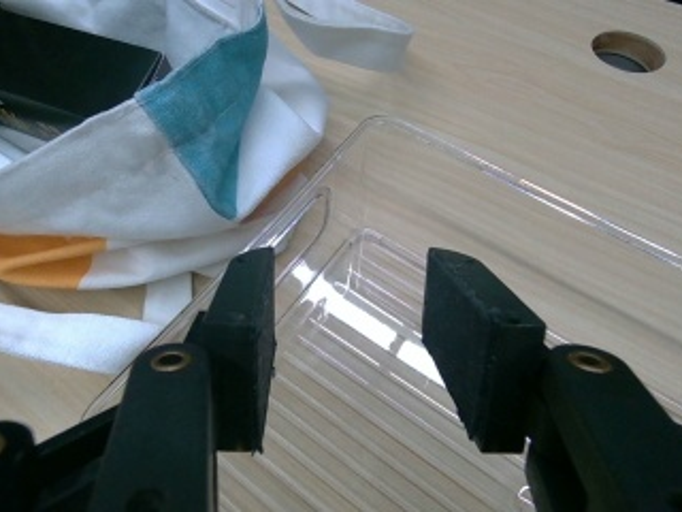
Operator: Estimate the extra distance from the camera to point [484, 261] compared with point [177, 402]. A rough figure will do.
Robot: About 19 centimetres.
Operator: Find out if point [154, 35] is farther than 50 centimetres from the camera
(Y/N)
Robot: N.
Operator: Determine whether point [489, 118] is positioned farther from the camera than the tray at [608, 265]. (Y/N)
Robot: Y.
Operator: please estimate depth for point [437, 135]
A rough figure will do.
Robot: About 29 centimetres.
Operator: What depth would a depth sensor at the camera report for point [455, 348]? A rough figure will do.
Robot: About 9 centimetres.
Operator: How far from the tray at [608, 265] is point [177, 402]? A rough figure will do.
Robot: About 25 centimetres.
